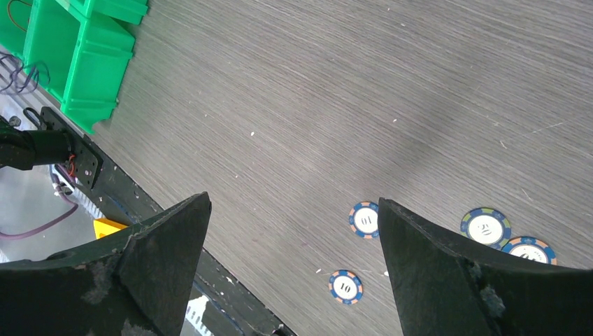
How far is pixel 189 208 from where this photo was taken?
12.5 centimetres

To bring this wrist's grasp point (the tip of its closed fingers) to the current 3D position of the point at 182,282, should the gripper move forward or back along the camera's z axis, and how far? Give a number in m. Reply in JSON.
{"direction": "back", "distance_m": 0.032}

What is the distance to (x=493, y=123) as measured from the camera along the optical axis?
0.875 ft

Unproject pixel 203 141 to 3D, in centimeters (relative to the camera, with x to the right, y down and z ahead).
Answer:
(-13.2, -3.9, 42.2)

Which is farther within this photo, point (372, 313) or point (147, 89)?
point (147, 89)

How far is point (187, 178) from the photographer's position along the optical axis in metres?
0.445

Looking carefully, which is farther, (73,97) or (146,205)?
(146,205)

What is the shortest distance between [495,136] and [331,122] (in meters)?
0.157

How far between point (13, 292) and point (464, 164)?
1.012 feet

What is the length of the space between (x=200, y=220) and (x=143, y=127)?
1.324ft

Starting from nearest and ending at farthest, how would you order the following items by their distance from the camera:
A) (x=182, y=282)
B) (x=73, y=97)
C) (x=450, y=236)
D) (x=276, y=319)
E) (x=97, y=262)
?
(x=97, y=262)
(x=450, y=236)
(x=182, y=282)
(x=276, y=319)
(x=73, y=97)

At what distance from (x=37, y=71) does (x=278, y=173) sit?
17.02 inches

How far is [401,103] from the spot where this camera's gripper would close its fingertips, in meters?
0.201

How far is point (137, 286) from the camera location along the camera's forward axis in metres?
0.084

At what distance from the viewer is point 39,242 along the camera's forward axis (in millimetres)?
672

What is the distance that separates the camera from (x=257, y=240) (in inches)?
15.72

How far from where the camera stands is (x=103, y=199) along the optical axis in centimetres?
54.2

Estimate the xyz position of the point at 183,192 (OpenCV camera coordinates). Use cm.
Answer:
(-17.2, 3.6, 45.2)

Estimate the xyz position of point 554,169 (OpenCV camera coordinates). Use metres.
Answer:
(0.215, 0.000, 0.251)

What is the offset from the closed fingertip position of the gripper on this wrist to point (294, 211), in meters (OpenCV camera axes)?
(-0.002, 0.035, 0.220)

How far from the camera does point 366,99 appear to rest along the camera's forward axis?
1.033 feet

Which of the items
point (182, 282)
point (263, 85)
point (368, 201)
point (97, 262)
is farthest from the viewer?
point (263, 85)

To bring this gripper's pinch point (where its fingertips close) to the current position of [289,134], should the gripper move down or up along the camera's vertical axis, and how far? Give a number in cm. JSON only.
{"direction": "up", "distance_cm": 5.7}

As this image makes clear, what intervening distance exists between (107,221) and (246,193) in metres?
0.302

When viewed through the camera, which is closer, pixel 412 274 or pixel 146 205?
pixel 412 274

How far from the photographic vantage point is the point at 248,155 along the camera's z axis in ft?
1.281

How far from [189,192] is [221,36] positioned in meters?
0.222
